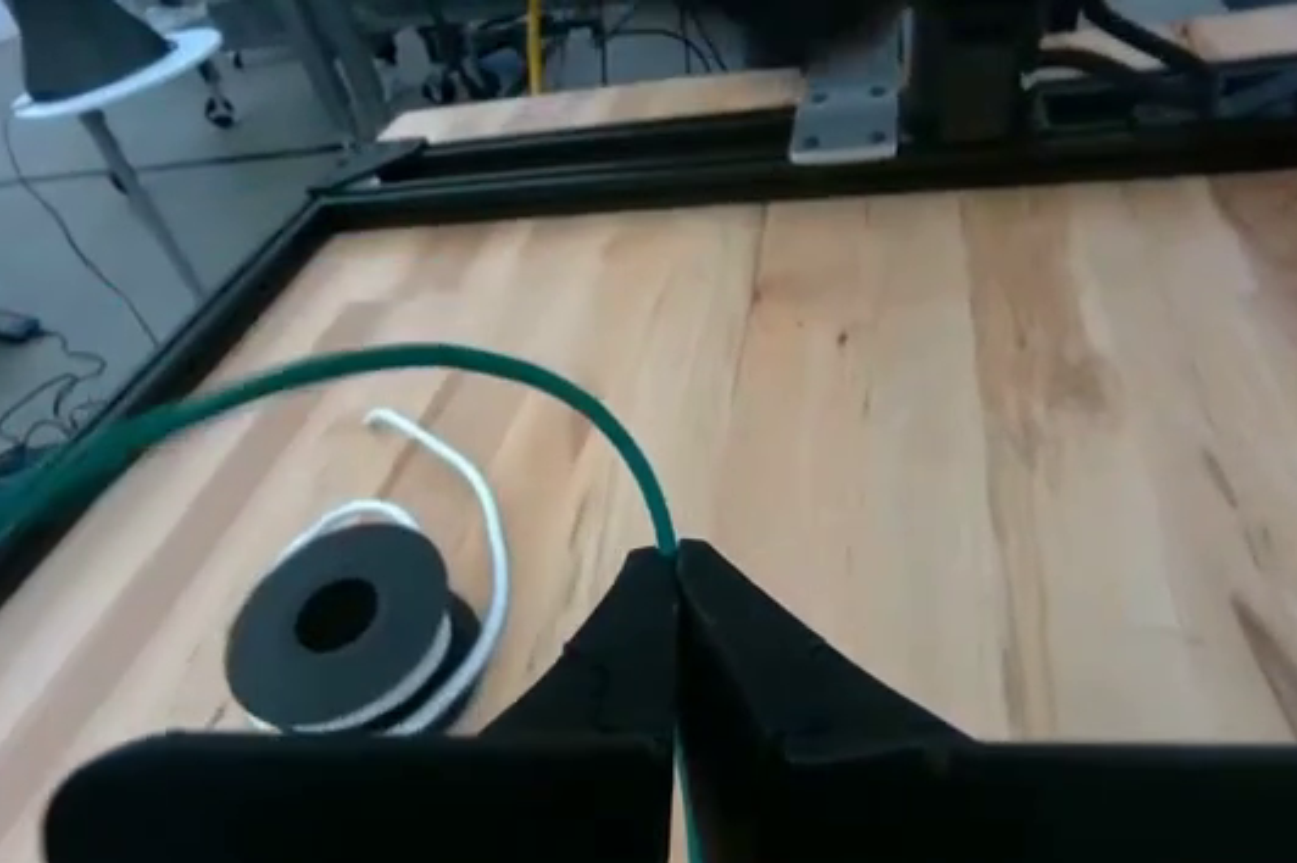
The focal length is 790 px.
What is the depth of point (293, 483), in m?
0.33
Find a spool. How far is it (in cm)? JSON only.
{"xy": [354, 630], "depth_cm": 23.5}
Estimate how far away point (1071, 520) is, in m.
0.24
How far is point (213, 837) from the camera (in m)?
0.04
